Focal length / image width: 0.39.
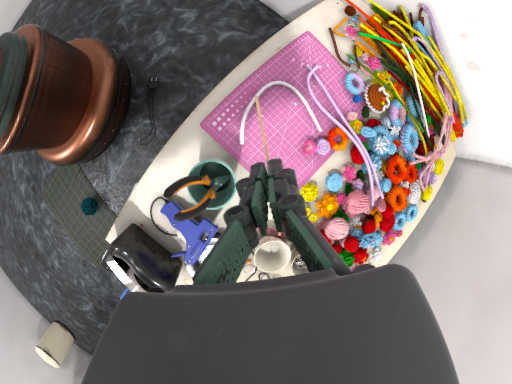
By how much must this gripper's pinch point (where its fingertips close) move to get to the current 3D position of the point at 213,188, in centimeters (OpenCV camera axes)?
(-7.5, 0.4, 12.7)

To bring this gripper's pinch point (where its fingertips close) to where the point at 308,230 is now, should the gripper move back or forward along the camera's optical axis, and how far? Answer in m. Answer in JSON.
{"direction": "back", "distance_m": 0.084}

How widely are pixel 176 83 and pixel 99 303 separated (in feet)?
4.213

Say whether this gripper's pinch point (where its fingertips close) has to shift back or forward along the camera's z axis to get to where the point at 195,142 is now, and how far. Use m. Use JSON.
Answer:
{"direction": "forward", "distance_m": 0.170}

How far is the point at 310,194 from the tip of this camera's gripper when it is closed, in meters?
0.222

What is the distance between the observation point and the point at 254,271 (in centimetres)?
41.1

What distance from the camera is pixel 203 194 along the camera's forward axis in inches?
12.76

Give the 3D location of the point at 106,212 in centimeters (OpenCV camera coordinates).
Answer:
(-66.6, 9.1, 71.7)

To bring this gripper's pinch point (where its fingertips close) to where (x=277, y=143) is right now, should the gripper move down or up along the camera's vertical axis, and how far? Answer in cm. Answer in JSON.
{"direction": "up", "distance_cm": 7.9}

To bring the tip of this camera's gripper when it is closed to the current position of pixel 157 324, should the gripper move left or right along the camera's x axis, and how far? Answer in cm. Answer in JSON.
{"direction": "left", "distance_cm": 3.7}

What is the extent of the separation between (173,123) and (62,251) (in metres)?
0.987

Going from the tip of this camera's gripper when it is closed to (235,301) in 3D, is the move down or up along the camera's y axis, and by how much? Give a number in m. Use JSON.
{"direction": "down", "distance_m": 0.036}

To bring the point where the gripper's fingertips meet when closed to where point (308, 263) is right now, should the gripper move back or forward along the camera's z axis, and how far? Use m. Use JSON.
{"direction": "back", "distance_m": 0.082}

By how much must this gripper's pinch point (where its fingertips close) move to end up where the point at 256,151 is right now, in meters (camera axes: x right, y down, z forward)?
(-0.010, -0.064, 0.185)

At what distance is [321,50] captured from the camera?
32.2 centimetres

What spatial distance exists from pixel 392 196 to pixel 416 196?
0.412 ft

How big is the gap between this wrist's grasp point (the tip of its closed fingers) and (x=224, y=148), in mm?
201

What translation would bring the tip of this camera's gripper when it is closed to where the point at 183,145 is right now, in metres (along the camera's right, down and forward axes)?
(-0.141, -0.075, 0.168)

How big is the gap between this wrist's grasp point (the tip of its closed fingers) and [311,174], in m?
0.232

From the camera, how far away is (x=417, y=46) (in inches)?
10.77
